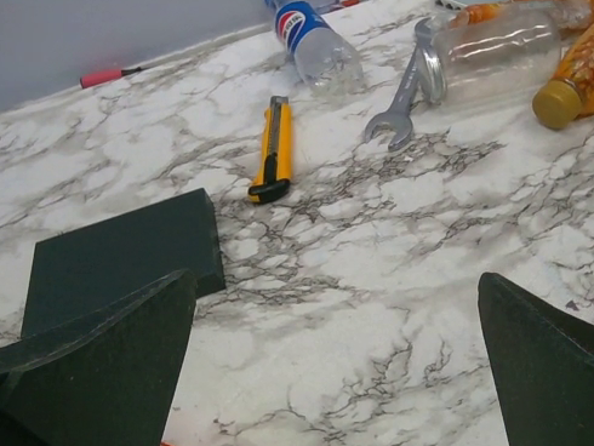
Estimate how much forward motion is left before the fingertips draw even with the wrench at 395,119.
Options: 8.5 in | 6.0 in | 12.1 in | 4.2 in
Answer: 12.1 in
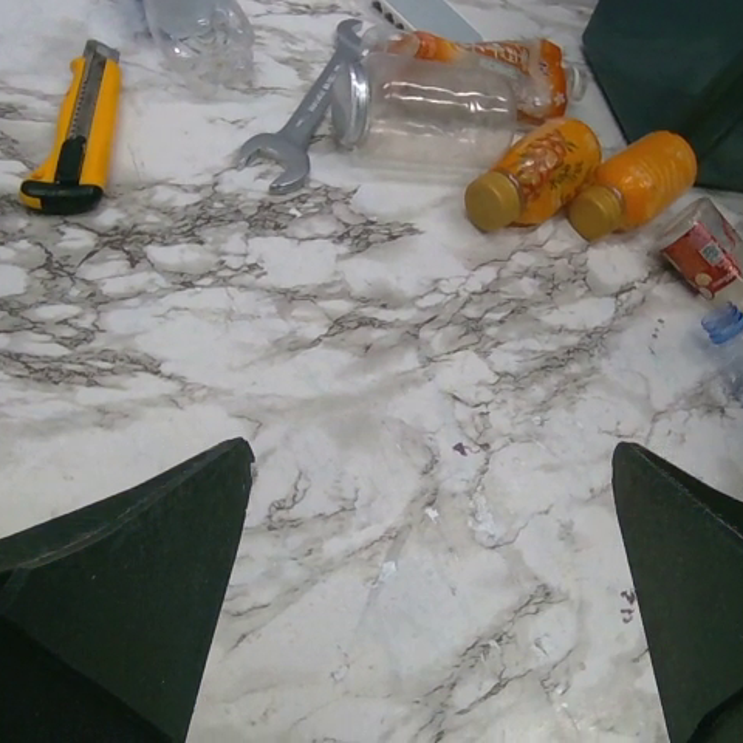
Estimate how much forward motion is left before the fingertips draw even with the yellow utility knife at 67,184.
Options: 8.8 in | 1.1 in | 2.2 in | 4.3 in
Answer: 8.8 in
